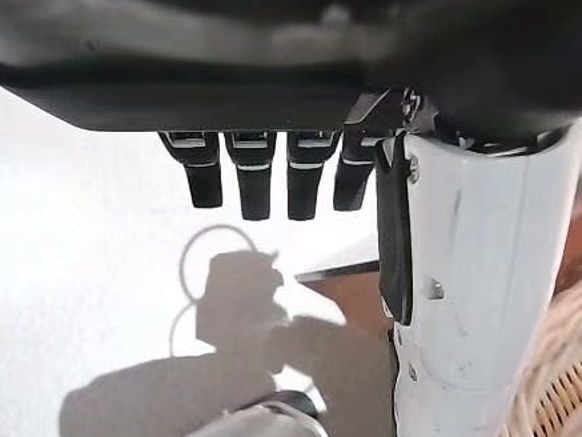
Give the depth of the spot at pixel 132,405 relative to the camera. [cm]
Roughly 47.6cm.

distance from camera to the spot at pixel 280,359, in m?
0.515m.

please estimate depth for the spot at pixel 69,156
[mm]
Somewhere near 546mm.

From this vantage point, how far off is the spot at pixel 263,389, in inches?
Roughly 19.7in from the viewpoint.

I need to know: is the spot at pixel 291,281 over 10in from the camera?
yes

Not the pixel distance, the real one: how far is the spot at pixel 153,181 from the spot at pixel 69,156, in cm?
It's about 10.8cm.

